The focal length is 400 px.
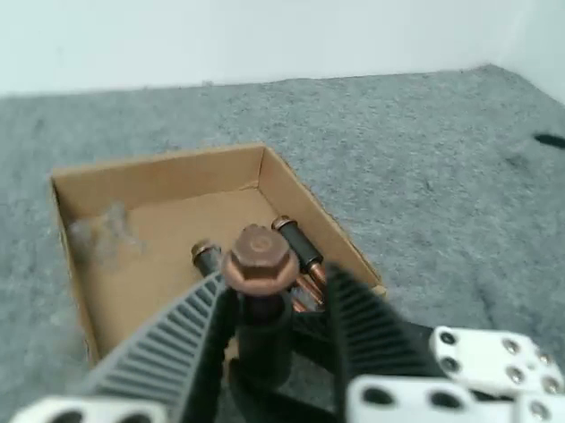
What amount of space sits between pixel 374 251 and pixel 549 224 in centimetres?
15.7

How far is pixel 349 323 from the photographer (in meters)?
0.095

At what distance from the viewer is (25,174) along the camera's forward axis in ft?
0.960

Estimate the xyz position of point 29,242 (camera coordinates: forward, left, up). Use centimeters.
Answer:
(25.0, 15.7, -1.9)

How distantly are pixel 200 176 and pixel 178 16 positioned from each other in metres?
0.209

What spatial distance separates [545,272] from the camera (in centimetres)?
28.5

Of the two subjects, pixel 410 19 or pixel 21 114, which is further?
pixel 410 19

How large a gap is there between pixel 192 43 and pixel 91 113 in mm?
135

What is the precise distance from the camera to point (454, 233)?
0.300 metres

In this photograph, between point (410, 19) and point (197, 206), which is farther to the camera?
point (410, 19)

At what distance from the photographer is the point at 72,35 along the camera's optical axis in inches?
14.76

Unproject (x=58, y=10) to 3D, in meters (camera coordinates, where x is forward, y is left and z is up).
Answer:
(0.357, 0.197, 0.177)

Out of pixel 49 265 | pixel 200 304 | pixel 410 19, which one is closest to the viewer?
pixel 200 304

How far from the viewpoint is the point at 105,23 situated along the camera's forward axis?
0.380m

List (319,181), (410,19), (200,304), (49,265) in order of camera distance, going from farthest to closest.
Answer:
(410,19) > (319,181) > (49,265) > (200,304)

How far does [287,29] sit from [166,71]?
5.70 inches

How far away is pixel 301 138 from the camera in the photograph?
0.379m

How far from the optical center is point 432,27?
0.549 metres

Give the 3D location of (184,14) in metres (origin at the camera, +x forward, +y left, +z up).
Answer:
(0.404, 0.097, 0.196)

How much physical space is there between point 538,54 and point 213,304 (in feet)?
2.270

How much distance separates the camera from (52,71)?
1.270 feet

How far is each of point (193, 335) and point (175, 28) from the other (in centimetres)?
39.3
